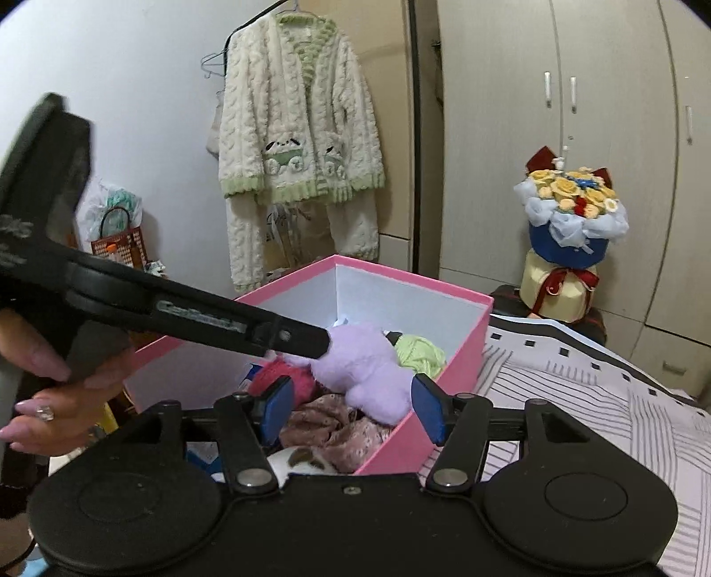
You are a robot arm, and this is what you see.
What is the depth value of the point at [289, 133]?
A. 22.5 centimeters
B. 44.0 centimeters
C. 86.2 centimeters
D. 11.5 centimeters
C. 86.2 centimeters

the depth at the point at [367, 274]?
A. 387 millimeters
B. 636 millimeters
A. 387 millimeters

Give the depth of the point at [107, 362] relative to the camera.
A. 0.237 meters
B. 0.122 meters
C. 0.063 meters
B. 0.122 meters

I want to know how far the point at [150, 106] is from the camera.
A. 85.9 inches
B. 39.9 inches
B. 39.9 inches

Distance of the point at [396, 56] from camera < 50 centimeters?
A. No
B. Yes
A. No

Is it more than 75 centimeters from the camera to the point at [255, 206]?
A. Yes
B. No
A. Yes

